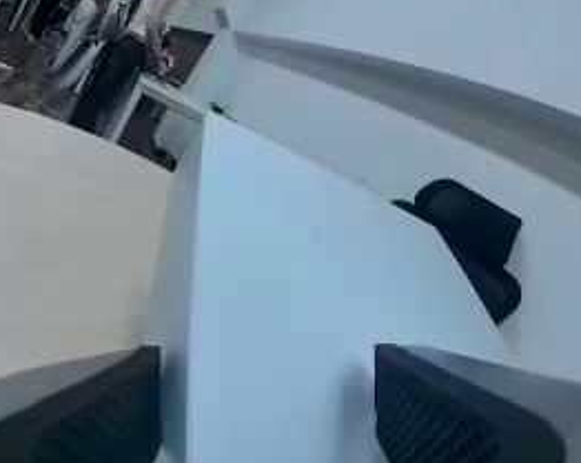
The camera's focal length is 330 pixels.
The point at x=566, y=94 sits 75.1 centimetres from the camera.
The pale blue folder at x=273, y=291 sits 11.4 centimetres from the camera.
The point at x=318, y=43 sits 169.8 centimetres from the camera.
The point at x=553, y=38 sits 79.5 centimetres from the camera.
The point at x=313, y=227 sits 13.9 centimetres from the camera.
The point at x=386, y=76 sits 146.4 centimetres from the camera.
